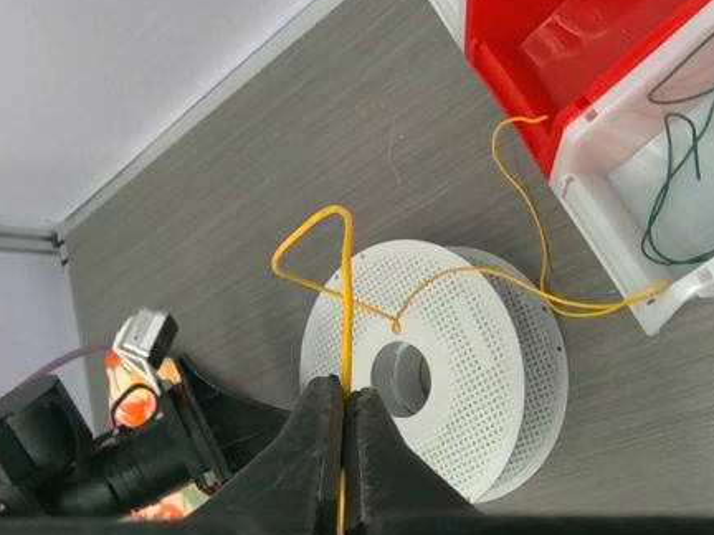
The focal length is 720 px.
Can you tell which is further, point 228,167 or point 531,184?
point 228,167

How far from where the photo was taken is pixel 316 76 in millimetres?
675

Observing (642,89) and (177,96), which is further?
(177,96)

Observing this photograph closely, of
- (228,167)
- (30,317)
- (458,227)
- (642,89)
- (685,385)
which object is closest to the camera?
(642,89)

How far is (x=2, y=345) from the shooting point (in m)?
0.946

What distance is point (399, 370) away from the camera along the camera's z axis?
54.3cm

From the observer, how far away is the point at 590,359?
0.484 m

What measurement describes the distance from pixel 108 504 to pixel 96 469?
0.025 metres

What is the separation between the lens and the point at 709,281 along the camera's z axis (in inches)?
14.41

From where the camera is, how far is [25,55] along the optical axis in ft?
2.212

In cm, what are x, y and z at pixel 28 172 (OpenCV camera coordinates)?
(-39.6, -11.4, 87.0)

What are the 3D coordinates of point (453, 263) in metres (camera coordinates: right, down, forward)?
(0.065, -0.002, 0.483)

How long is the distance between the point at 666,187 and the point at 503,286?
0.133 meters

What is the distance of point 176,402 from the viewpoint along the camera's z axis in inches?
20.17

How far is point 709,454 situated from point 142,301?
24.95 inches

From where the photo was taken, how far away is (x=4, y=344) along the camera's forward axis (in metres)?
0.947

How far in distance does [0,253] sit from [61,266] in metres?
0.086
